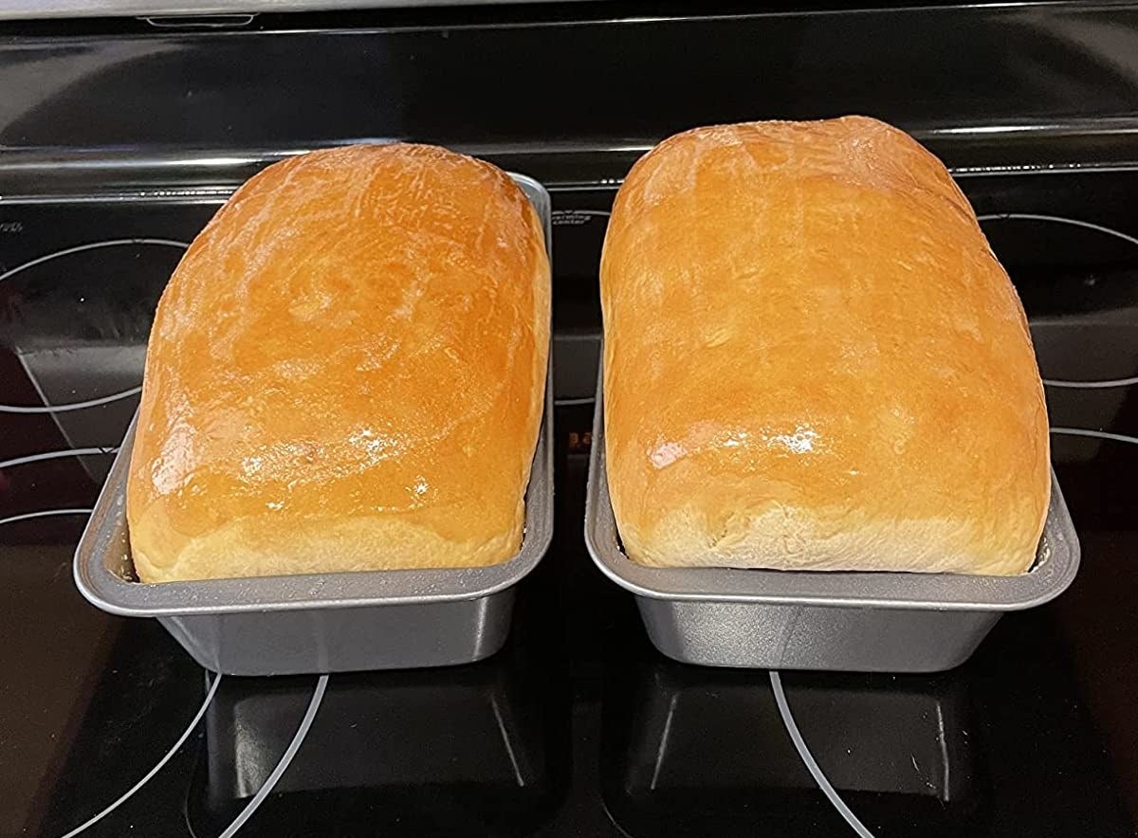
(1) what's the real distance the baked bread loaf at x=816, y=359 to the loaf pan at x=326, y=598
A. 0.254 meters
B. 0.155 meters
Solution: B.
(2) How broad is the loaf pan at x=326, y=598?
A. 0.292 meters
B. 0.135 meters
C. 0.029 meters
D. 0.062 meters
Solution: B.
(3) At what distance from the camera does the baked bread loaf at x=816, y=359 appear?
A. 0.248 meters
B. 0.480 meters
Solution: B.
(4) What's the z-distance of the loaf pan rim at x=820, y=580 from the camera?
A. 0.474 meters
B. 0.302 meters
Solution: A.
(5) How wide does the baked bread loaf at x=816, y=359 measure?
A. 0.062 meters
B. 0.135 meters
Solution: B.
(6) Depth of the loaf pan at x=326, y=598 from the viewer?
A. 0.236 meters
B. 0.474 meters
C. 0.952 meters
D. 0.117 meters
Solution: B.
